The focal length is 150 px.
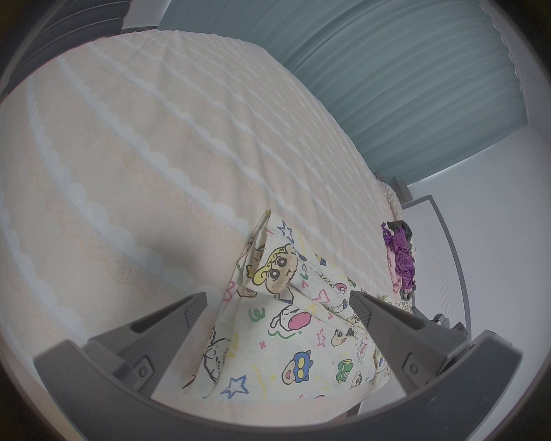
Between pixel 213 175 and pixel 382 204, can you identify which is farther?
pixel 382 204

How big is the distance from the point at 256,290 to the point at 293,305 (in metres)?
0.054

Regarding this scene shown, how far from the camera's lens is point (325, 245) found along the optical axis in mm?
259

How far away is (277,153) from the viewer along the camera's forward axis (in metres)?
0.263

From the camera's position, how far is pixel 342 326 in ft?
0.586

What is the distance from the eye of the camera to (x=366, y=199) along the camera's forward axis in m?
0.606

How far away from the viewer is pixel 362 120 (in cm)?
110.4

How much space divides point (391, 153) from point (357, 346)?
173.3cm

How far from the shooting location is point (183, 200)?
131 millimetres

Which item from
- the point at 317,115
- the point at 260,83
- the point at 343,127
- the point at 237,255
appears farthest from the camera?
the point at 343,127

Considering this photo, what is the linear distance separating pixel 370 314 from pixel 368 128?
1624 millimetres

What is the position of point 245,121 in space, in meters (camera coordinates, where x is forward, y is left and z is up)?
(0.239, 0.053, 0.176)

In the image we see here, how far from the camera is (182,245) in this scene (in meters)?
0.118

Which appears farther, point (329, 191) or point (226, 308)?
point (329, 191)

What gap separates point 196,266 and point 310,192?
0.774ft

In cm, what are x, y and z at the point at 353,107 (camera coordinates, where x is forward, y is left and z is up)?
(104.2, -67.9, 98.7)

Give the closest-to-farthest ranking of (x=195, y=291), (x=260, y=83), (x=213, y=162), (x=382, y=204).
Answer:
(x=195, y=291), (x=213, y=162), (x=260, y=83), (x=382, y=204)

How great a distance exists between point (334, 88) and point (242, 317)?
155.2 cm

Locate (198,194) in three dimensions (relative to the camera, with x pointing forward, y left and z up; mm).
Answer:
(143, 78, 26)

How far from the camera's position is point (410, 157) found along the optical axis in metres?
1.229

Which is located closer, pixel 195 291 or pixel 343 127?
pixel 195 291

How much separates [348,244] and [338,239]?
0.050 metres

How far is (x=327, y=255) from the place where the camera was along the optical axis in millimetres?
252
